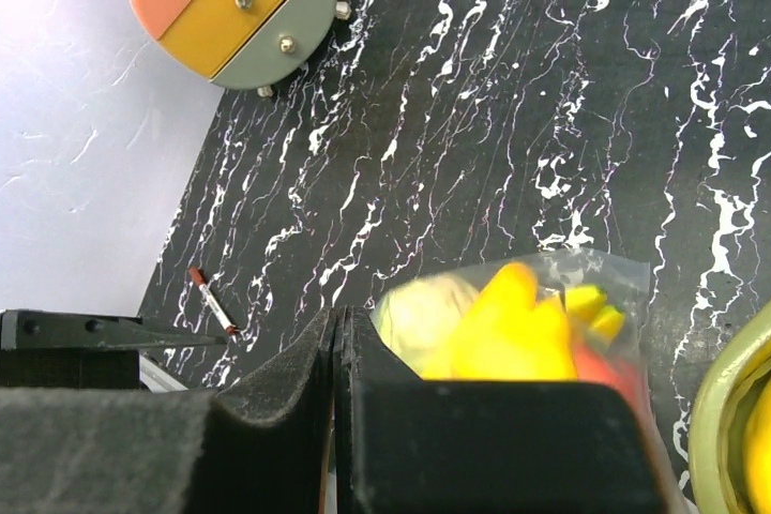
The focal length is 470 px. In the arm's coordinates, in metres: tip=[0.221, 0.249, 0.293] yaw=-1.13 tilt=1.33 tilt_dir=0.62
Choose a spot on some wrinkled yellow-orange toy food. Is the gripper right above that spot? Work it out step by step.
Wrinkled yellow-orange toy food: pixel (505, 345)
Spot straight below the gripper: (502, 372)
Error right in the image ≈ 0.003 m
Error up in the image ≈ 0.016 m
Image right, in the arm's axes = (cos(yaw), sin(yaw)) = (cos(-1.13), sin(-1.13)) = (0.427, -0.904)
Image up, in the arm's axes = (-sin(yaw), cos(yaw)) = (0.904, 0.427)
Move = error right × image right + error up × image up = 0.003 × (0.427, -0.904) + 0.016 × (0.904, 0.427) = (0.016, 0.004) m
Target = tip + move = (0.221, 0.249) + (0.016, 0.004) = (0.237, 0.253) m
Distance to move = √(0.016² + 0.004²) = 0.016 m
Lined up (within 0.02 m)? 0.016 < 0.02, so yes
